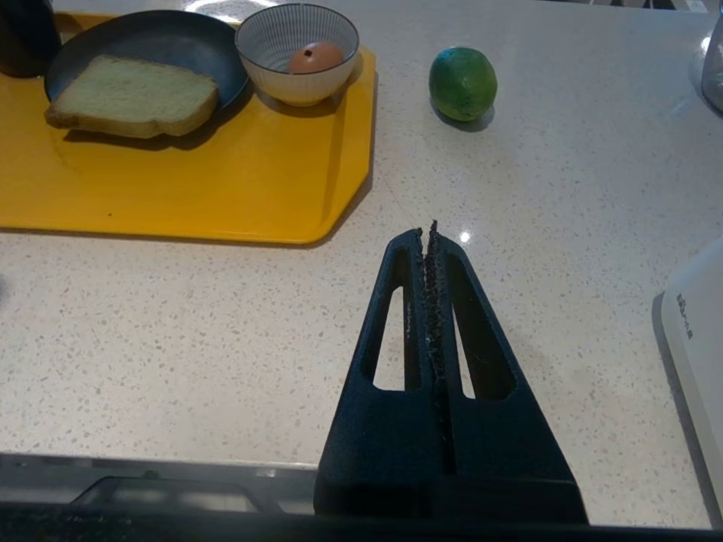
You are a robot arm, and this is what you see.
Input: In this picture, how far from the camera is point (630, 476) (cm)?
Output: I'd estimate 31.9 cm.
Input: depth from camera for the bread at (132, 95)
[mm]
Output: It's about 456 mm away.
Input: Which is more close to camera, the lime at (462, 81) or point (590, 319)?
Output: Point (590, 319), I think.
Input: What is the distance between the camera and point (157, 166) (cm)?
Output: Looks like 45.3 cm.
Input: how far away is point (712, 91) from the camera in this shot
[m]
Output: Maybe 0.517 m.
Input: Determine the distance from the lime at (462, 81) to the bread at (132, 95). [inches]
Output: The distance is about 12.1 in.
